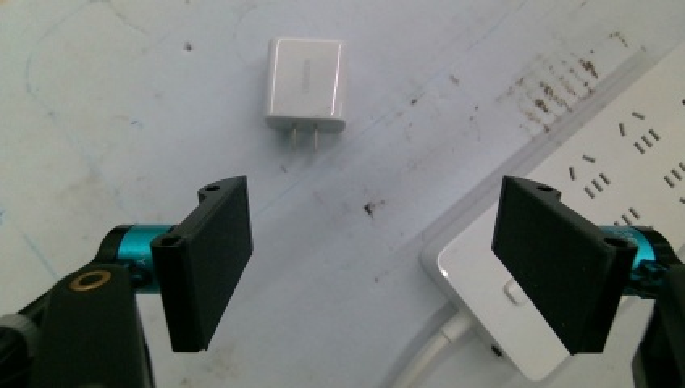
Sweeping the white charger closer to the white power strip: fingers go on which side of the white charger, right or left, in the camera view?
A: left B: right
A
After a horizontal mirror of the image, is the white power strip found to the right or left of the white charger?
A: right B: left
B
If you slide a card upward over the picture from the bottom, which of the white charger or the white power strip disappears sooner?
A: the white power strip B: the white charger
A
